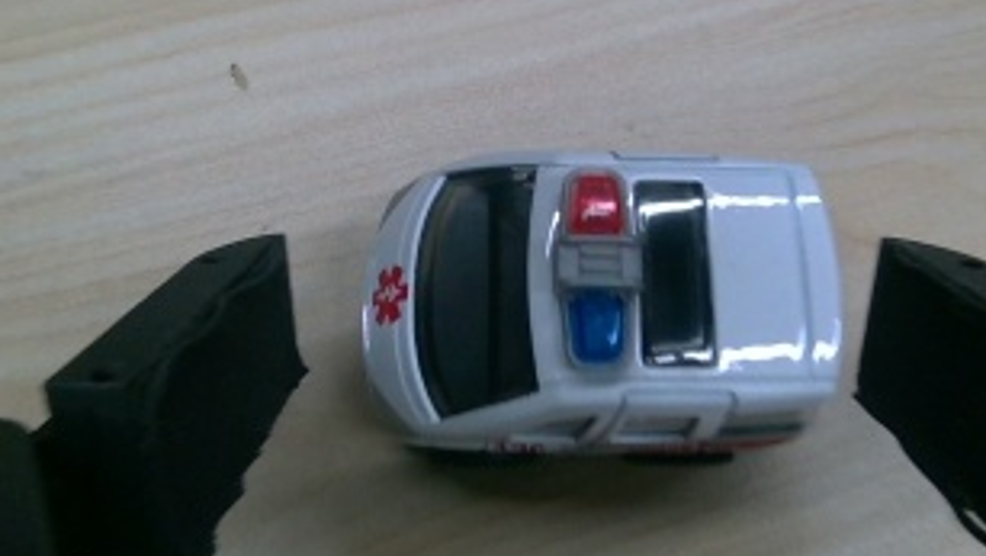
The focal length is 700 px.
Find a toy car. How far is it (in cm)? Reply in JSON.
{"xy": [598, 310], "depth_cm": 7.4}
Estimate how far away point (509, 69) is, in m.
0.126
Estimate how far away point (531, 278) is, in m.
0.077
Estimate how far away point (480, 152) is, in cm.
12.2
